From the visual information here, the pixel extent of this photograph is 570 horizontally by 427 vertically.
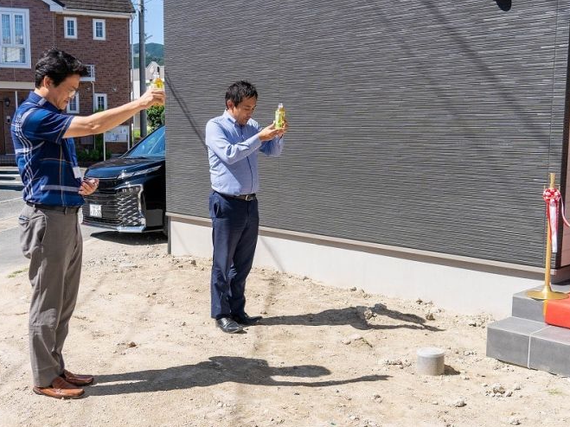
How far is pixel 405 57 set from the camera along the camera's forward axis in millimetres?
6391

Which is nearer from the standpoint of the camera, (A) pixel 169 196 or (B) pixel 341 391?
(B) pixel 341 391

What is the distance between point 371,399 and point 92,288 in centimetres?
385

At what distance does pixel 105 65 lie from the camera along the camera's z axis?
32.2 meters

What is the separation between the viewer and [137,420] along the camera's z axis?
13.2ft

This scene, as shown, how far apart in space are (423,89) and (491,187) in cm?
108

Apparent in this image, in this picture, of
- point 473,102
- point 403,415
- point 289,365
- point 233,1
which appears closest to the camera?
point 403,415

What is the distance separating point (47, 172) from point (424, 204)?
3.35 m

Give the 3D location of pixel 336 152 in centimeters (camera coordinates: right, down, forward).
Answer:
(51, -59, 705)

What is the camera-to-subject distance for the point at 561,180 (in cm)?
540

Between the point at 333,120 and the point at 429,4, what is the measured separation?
1.44 m

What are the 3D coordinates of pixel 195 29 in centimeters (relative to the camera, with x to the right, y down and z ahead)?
(-106, -217, 868)

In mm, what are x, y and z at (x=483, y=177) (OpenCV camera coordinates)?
(1613, -289, 5842)

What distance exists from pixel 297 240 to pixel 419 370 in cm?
303

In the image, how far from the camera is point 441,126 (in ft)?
20.1

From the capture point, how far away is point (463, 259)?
19.8ft

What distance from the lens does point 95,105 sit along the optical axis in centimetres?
3259

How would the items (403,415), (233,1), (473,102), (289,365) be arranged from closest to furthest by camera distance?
1. (403,415)
2. (289,365)
3. (473,102)
4. (233,1)

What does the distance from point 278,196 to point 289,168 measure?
1.11ft

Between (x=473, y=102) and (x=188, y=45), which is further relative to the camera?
(x=188, y=45)

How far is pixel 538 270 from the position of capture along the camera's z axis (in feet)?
18.1

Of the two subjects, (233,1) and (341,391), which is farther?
(233,1)

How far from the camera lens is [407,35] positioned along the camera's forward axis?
6.36m
